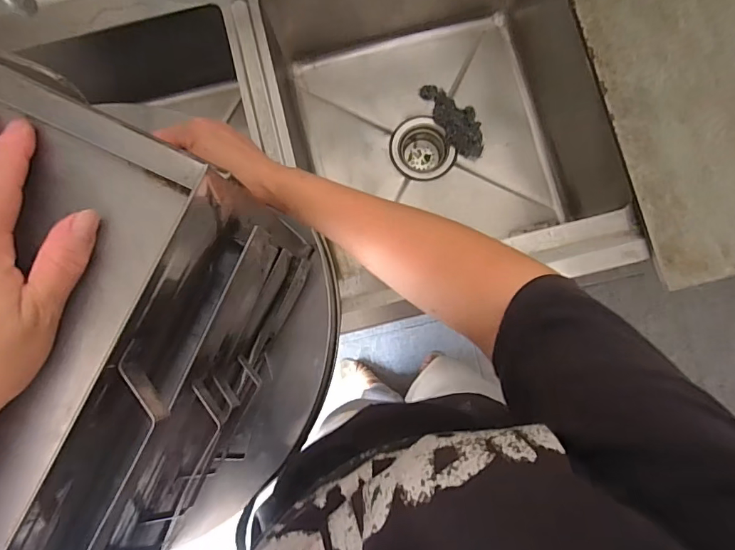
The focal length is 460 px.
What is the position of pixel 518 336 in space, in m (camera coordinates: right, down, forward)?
(0.096, 0.039, 0.290)

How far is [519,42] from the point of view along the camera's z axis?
76.9cm

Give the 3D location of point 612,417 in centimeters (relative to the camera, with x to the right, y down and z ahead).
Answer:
(11.9, 6.9, 22.2)

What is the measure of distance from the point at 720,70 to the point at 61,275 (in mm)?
717

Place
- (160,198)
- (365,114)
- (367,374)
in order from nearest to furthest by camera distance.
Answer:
(160,198) → (365,114) → (367,374)

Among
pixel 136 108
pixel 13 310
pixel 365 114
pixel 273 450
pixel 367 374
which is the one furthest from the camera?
pixel 367 374

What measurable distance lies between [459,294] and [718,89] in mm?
496

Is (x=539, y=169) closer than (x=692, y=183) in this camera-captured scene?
No

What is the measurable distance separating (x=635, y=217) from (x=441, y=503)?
503 millimetres

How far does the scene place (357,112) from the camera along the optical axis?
808 millimetres

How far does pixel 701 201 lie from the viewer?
544 mm

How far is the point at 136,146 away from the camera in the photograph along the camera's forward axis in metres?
0.25

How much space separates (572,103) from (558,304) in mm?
502

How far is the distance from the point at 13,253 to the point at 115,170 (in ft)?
0.21

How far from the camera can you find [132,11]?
0.62 metres

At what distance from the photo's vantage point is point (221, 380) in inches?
13.83

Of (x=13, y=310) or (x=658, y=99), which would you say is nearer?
(x=13, y=310)

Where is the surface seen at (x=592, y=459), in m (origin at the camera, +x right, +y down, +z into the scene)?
(0.101, 0.082, 0.206)

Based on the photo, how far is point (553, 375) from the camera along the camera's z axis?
258mm

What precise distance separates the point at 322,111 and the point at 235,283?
593 millimetres

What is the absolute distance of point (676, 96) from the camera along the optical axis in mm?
549

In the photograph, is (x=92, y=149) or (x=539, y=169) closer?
(x=92, y=149)

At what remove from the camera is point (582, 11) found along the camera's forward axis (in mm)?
566
